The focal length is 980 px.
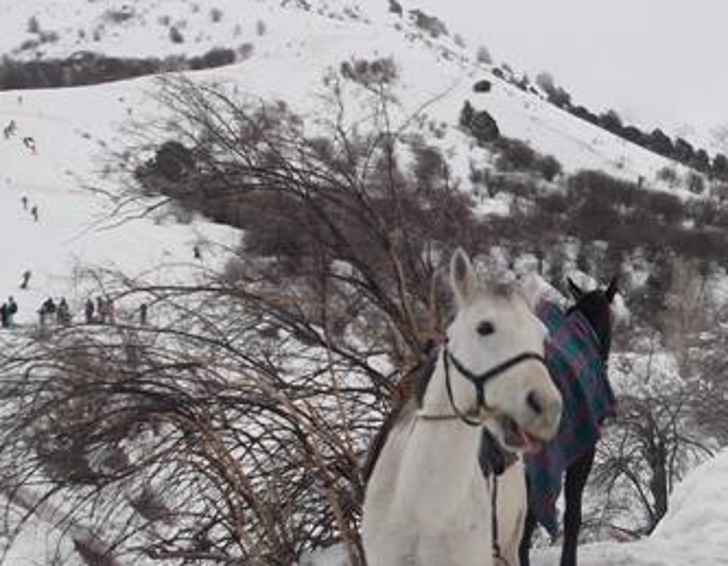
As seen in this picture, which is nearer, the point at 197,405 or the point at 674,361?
the point at 197,405

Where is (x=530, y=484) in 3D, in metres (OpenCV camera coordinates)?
(0.92, 1.12, 5.34)

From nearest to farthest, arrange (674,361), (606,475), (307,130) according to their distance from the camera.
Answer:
(307,130) < (606,475) < (674,361)

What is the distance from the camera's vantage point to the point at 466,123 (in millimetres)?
57943

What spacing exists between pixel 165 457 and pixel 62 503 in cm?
107

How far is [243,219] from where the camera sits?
7.67 meters

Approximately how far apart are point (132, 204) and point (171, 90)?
0.89 meters

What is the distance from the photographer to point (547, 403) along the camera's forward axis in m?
3.12

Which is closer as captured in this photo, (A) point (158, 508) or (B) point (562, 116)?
(A) point (158, 508)

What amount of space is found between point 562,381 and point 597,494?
53.0 ft

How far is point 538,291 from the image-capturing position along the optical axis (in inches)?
202

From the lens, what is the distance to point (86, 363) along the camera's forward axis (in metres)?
6.93

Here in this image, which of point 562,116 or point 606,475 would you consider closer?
point 606,475

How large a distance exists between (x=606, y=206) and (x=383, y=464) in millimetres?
41511

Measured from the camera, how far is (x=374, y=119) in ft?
25.0

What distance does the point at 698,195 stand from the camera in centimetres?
5411

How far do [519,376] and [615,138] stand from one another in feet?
239

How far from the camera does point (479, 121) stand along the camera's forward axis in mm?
58676

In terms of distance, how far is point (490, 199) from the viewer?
125ft

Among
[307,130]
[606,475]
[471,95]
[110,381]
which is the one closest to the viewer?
[110,381]

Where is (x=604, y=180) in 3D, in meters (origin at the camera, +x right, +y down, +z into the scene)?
(12.54, -5.36, 50.73)

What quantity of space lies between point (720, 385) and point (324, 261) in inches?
772

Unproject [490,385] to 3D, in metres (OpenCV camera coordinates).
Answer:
(0.42, 0.34, 3.23)
